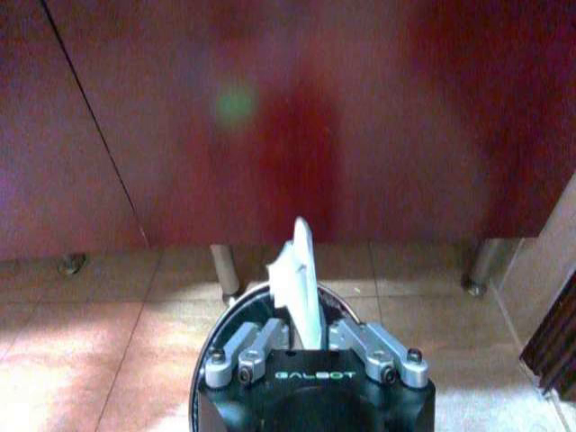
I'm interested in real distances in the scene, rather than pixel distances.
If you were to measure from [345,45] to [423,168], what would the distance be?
201 mm

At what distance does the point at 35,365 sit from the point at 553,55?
1.085 m

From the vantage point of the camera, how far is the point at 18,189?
0.535 m

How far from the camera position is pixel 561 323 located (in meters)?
0.502

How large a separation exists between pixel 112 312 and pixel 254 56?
0.652 meters

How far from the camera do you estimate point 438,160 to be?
46.4 cm

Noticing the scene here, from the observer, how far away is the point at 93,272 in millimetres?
849

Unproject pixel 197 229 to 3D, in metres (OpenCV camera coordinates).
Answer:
(-0.179, 0.009, 0.565)

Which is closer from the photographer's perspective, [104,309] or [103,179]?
[103,179]

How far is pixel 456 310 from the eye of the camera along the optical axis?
2.213ft

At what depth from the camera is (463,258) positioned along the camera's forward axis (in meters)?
0.759

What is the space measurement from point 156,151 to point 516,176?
1.936 ft

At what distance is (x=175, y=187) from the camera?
51.6 cm

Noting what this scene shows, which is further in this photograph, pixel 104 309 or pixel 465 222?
pixel 104 309

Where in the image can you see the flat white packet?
[300, 280]

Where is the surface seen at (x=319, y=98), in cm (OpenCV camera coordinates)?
(4.1, -13.4, 42.1)

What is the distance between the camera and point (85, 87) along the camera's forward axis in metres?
0.430

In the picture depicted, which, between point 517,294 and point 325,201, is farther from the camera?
point 517,294
